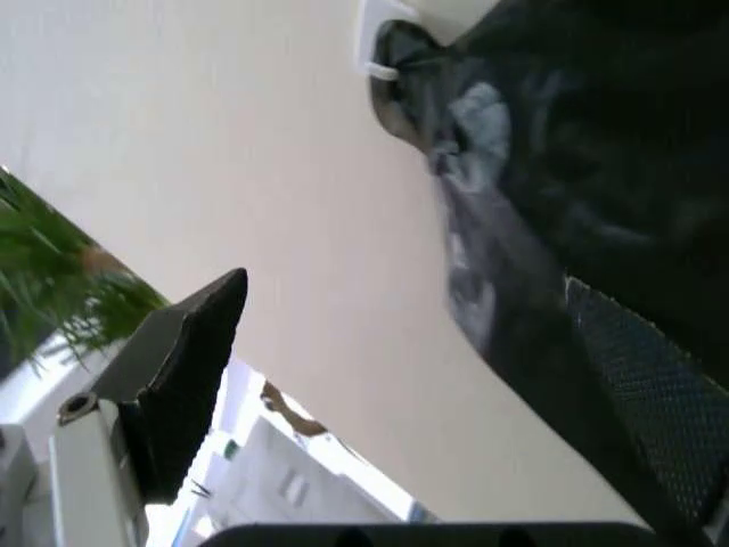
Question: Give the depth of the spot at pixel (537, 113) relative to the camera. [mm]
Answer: around 237 millimeters

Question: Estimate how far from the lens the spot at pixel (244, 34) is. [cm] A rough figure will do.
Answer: around 37 centimeters

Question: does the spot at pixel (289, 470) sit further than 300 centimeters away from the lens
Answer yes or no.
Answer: no

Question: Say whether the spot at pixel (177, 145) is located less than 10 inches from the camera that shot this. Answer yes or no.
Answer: no

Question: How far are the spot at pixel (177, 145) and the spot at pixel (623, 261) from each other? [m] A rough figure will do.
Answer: around 0.53 meters

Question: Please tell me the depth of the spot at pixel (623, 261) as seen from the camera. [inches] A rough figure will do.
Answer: around 10 inches

